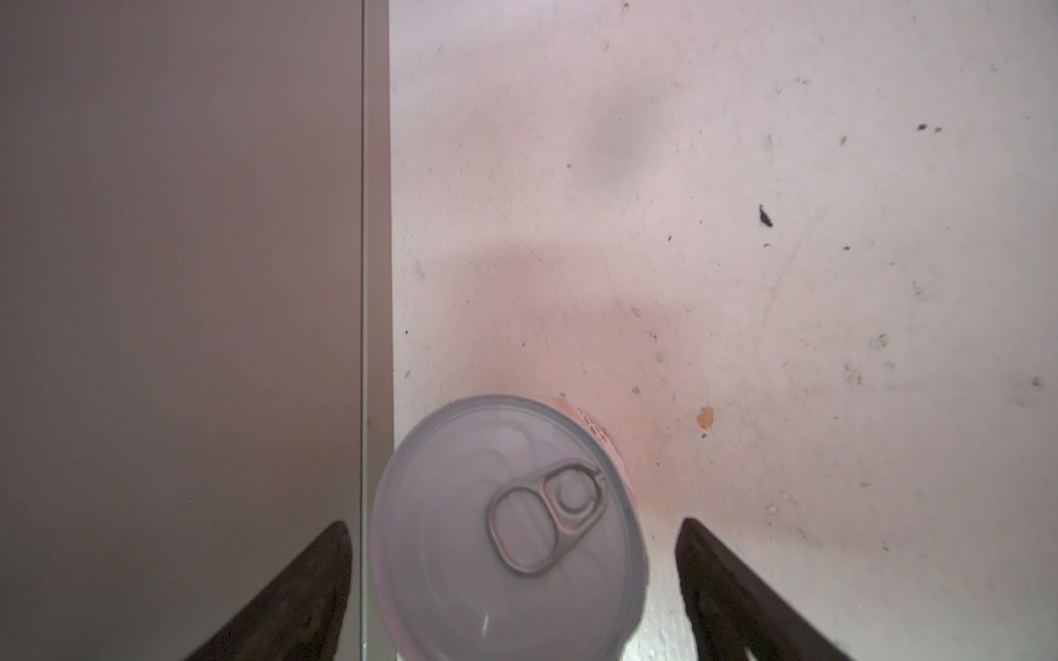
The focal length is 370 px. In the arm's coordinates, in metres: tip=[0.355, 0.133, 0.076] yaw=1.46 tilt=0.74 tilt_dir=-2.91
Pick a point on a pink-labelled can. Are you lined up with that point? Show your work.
Pink-labelled can: pixel (507, 526)
Going straight down, the gripper lands at: (507, 536)
Error right in the image ≈ 0.000 m
Error up in the image ≈ 0.002 m
Image right, in the arm's axes = (cos(yaw), sin(yaw)) = (cos(1.46), sin(1.46)) = (0.111, 0.994)
Image up, in the arm's axes = (-sin(yaw), cos(yaw)) = (-0.994, 0.111)
Move = error right · image right + error up · image up = 0.000 · (0.111, 0.994) + 0.002 · (-0.994, 0.111) = (-0.002, 0.000) m
Target = tip + move = (0.355, 0.133) + (-0.002, 0.000) = (0.353, 0.133) m
Distance to move = √((-0.002)² + 0.000²) = 0.002 m
Lined up (within 0.02 m)? 0.002 < 0.02, so yes
